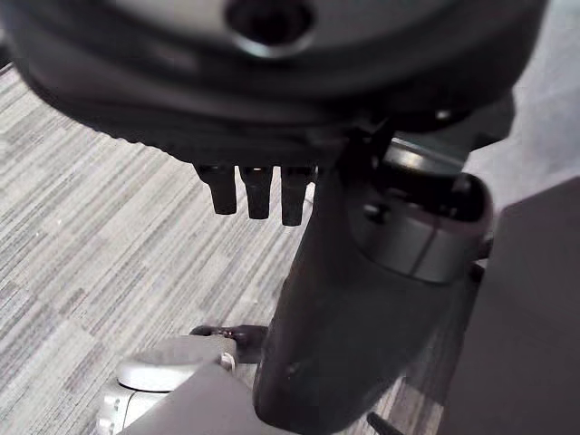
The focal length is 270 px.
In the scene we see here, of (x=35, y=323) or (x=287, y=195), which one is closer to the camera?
(x=287, y=195)

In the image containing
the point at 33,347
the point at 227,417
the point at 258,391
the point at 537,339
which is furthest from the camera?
the point at 33,347

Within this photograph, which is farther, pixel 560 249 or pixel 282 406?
pixel 560 249

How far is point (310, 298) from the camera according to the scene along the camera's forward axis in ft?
0.220

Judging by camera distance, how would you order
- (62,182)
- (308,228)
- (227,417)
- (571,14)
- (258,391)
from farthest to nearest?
(62,182) → (571,14) → (227,417) → (258,391) → (308,228)

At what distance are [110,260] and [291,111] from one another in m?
0.653

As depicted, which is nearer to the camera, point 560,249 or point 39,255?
point 560,249

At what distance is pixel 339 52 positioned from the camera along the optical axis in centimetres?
4.1

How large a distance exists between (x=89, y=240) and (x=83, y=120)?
2.111 ft

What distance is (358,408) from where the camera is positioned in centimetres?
7.3

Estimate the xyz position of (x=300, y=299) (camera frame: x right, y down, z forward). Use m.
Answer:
(0.002, 0.019, 0.070)

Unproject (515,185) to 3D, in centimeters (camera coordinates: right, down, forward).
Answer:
(39.0, -7.1, 48.0)

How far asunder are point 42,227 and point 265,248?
469 mm

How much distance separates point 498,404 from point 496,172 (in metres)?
0.359

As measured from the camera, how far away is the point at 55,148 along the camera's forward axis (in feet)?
2.072

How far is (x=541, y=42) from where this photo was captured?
0.307 m

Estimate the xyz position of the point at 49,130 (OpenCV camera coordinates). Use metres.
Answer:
(-0.569, -0.224, 0.642)

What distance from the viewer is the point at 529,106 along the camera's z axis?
1.207 ft

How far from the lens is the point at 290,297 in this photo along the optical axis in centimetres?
7.5

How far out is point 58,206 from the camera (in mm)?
592

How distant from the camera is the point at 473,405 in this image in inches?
14.29

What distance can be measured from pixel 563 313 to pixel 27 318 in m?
0.848

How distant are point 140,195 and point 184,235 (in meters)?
0.139
